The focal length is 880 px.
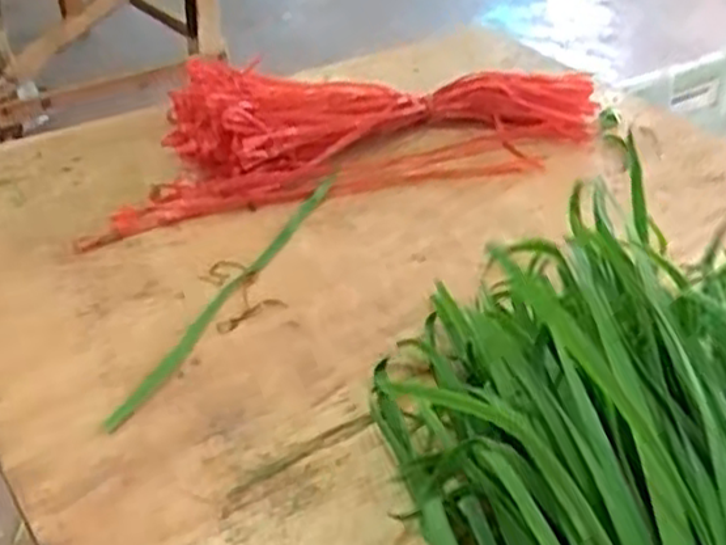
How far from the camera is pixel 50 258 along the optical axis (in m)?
0.562

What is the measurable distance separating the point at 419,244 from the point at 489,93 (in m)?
0.192

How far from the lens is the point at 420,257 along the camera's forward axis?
1.878 ft

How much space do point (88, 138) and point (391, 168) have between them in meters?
0.229

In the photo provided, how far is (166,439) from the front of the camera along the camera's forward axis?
439mm

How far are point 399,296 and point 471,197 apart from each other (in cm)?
13.3

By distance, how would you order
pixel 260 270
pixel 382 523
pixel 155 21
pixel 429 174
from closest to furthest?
pixel 382 523, pixel 260 270, pixel 429 174, pixel 155 21

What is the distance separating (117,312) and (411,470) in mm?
212

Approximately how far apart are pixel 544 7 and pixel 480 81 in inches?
75.19

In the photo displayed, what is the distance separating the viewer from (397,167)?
2.153 ft

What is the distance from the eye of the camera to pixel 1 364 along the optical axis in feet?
1.594

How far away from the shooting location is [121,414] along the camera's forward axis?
0.449 meters

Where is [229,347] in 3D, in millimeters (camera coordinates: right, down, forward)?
(-75, 42, 494)

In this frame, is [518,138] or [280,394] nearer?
[280,394]

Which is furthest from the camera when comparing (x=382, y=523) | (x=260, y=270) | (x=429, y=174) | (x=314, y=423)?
(x=429, y=174)

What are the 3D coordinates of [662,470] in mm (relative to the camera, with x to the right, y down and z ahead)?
(102, 68, 300)

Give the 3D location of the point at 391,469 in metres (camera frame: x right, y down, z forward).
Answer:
(0.014, 0.095, 0.425)

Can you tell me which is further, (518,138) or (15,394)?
(518,138)

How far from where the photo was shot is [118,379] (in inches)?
18.59

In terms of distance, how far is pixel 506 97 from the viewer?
2.299ft

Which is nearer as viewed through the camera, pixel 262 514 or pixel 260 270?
pixel 262 514

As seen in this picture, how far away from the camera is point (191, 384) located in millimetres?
464

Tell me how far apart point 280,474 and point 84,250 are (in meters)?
0.222
